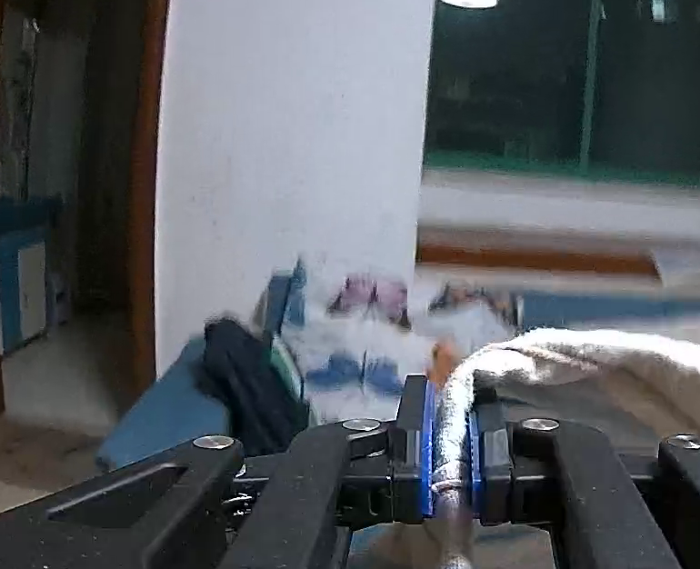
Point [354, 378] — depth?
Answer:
Point [354, 378] sits about 66.7 inches away.
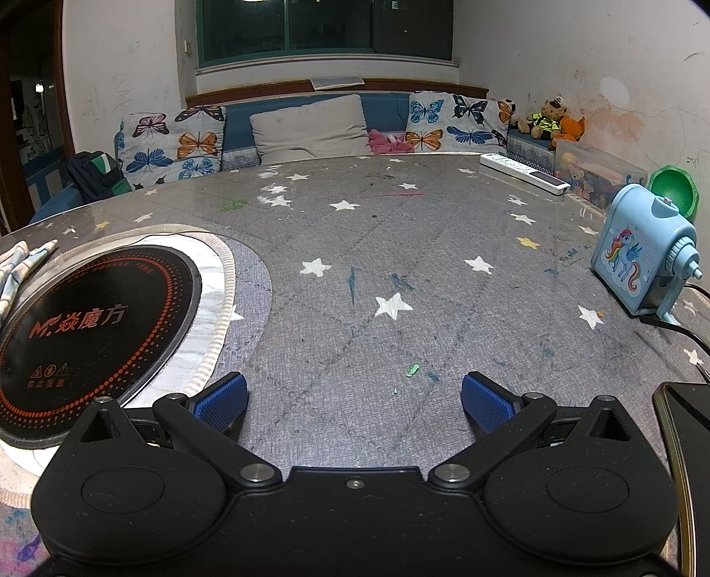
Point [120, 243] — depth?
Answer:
Point [120, 243] sits about 11.7 inches away.
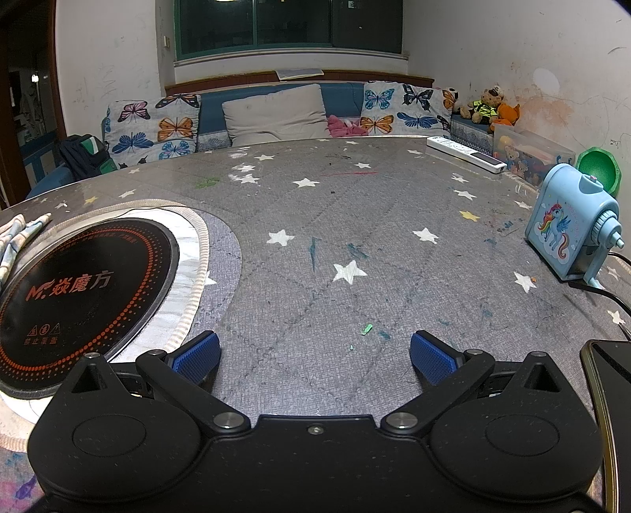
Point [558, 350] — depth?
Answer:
Point [558, 350] sits about 5.5 inches away.
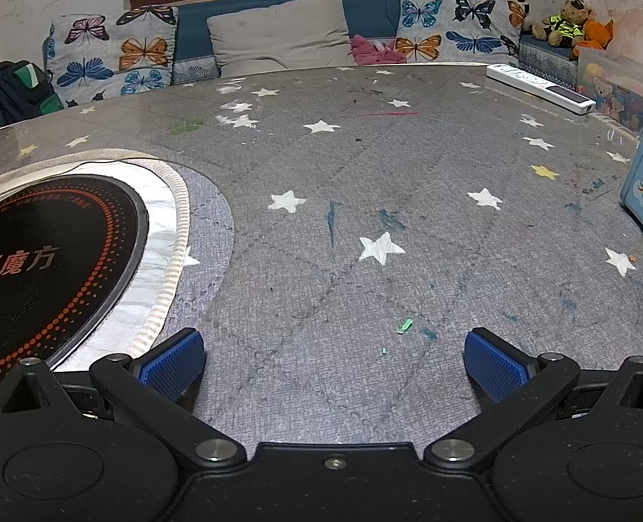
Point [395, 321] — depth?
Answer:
Point [395, 321] sits about 6.7 inches away.
